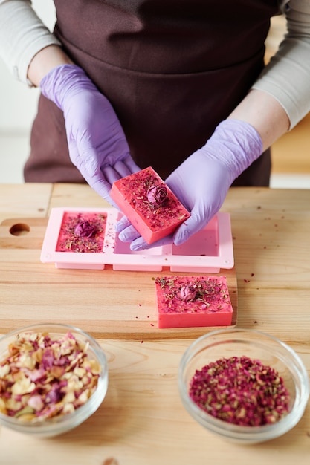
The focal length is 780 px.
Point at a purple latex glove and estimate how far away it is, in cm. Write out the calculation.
Position in the image: (204, 180)
Endpoints: (140, 249), (252, 127)
Size in pixels = sqrt((252 - 140)^2 + (249 - 127)^2) = 166 px
Actual size: about 20.3 cm
Distance = focal length * actual size / size in pixels = 780 * 20.3 / 166 = 95.4 cm
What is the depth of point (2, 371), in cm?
77.0
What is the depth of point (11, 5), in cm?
103.0
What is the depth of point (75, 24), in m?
0.989
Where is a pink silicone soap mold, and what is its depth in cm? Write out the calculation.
Position in the image: (108, 249)
Endpoints: (44, 238), (233, 252)
Size in pixels = sqrt((233 - 44)^2 + (252 - 238)^2) = 190 px
Actual size: about 22.4 cm
Distance = focal length * actual size / size in pixels = 780 * 22.4 / 190 = 92.0 cm
